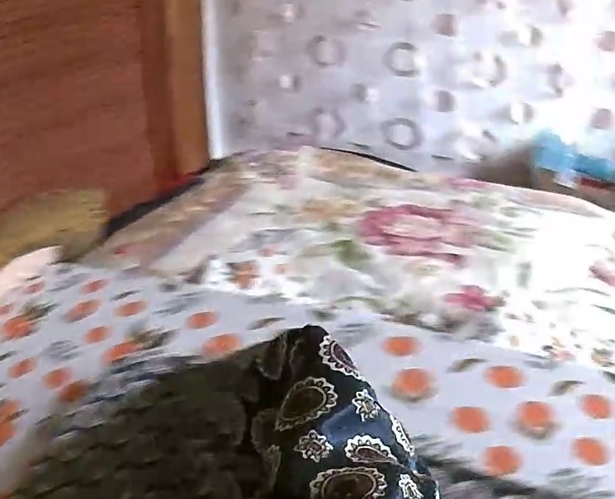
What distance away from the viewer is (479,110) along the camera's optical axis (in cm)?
182.1

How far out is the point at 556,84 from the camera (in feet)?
5.406

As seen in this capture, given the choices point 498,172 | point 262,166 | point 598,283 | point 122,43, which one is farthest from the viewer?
point 498,172

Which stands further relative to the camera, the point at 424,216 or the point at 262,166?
the point at 262,166

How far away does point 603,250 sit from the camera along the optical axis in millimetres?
1055

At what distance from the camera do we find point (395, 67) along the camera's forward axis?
6.194 ft

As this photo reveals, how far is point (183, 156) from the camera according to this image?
1.595 m

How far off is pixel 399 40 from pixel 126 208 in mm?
1164

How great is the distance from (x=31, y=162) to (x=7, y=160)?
0.069 metres

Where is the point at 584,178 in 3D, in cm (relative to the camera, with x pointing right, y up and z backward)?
(92.6, 29.2, -160.6)

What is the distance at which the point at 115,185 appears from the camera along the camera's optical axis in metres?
1.236

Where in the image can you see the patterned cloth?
(335, 426)

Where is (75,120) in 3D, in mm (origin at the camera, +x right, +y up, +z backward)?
(-536, 324, -1083)

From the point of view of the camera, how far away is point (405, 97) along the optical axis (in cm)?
192.5

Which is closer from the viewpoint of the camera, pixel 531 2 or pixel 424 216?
pixel 424 216

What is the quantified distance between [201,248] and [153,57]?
567mm

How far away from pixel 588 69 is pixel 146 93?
4.618ft

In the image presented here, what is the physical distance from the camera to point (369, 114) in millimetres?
2019
